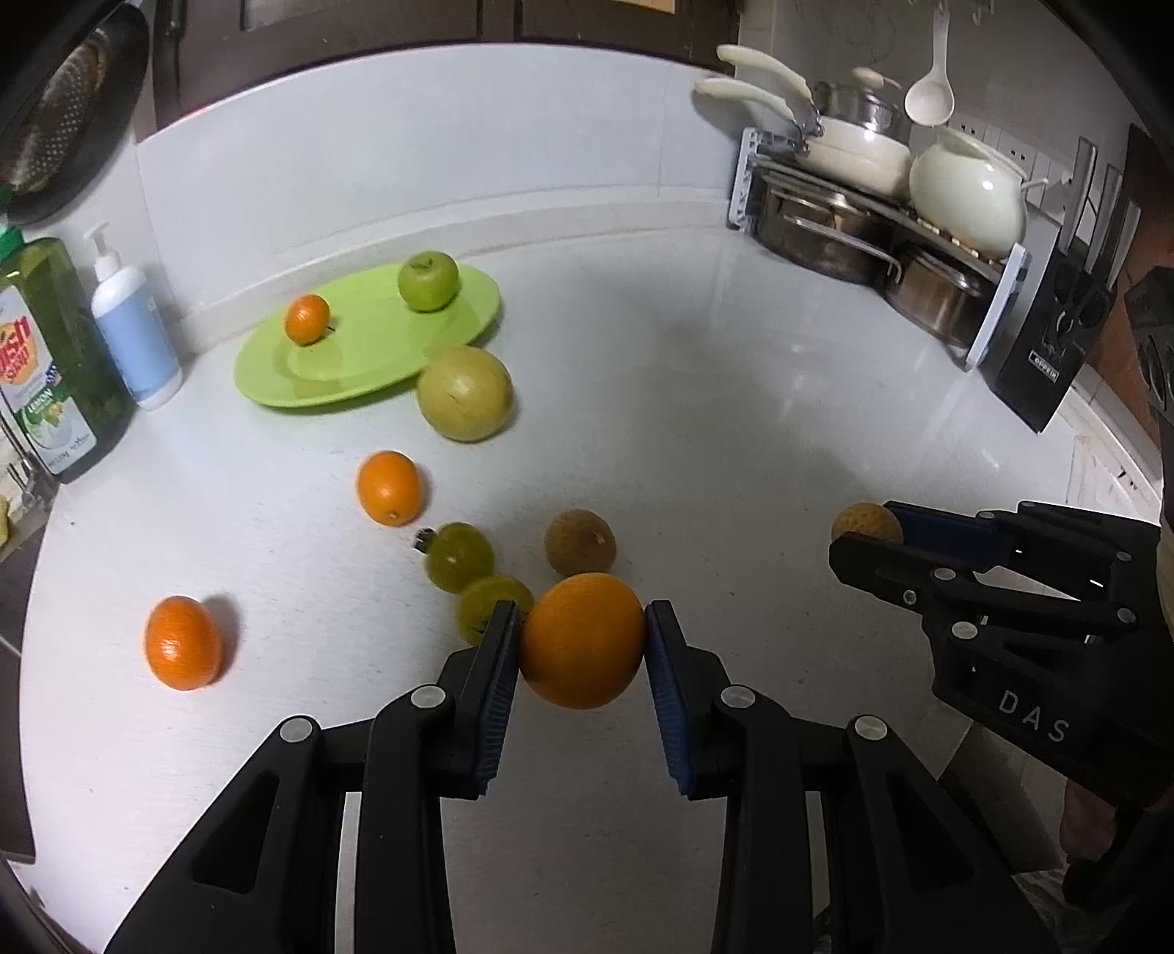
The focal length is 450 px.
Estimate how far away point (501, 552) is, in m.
0.196
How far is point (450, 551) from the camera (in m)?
0.167
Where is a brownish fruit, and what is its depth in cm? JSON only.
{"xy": [863, 519], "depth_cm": 13.9}
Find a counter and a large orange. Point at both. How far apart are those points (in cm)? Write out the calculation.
Counter: pixel (734, 411), depth ≈ 26.7 cm
Large orange: pixel (584, 641), depth ≈ 10.1 cm
Offset across the image ≈ 12.9 cm
Depth offset = 26.7 - 10.1 = 16.6 cm
Straight-line distance = √(offset across the image² + depth offset²) = √(12.9² + 16.6²) = 21.0 cm
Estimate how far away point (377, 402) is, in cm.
26.2
